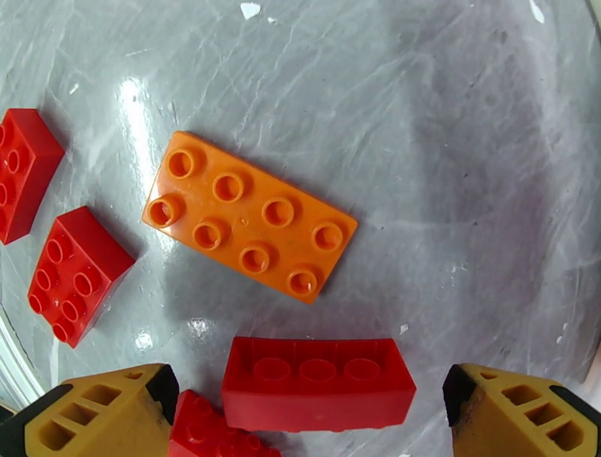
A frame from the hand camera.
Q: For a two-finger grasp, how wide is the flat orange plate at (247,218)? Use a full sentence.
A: The span of the flat orange plate at (247,218) from edge to edge is 1.2 in.
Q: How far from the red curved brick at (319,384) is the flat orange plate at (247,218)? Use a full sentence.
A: The actual distance between the flat orange plate at (247,218) and the red curved brick at (319,384) is close to 2.3 in.
